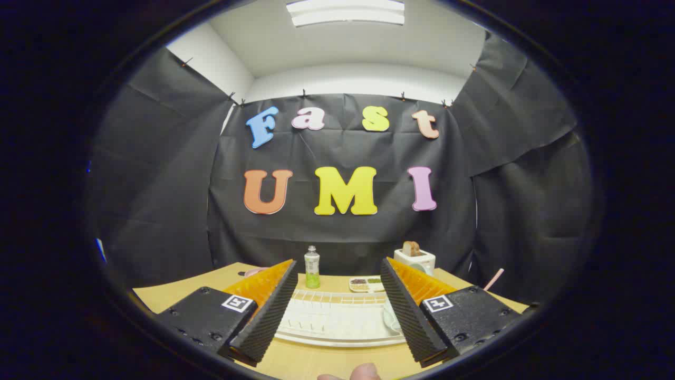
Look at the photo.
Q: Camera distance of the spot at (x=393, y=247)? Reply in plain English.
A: Measured from the camera, the spot at (x=393, y=247) is 667 millimeters away.
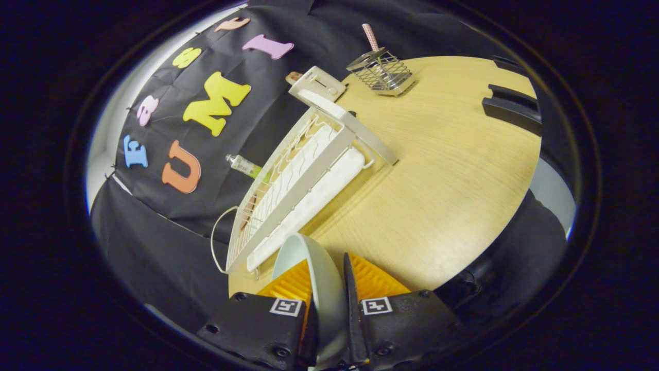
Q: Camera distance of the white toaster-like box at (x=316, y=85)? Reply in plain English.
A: Measured from the camera, the white toaster-like box at (x=316, y=85) is 434 millimeters away.
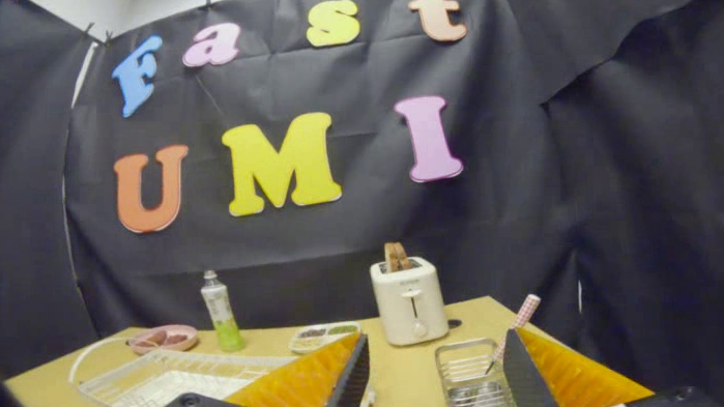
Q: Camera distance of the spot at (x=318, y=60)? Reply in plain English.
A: Measured from the camera, the spot at (x=318, y=60) is 1052 millimeters away.
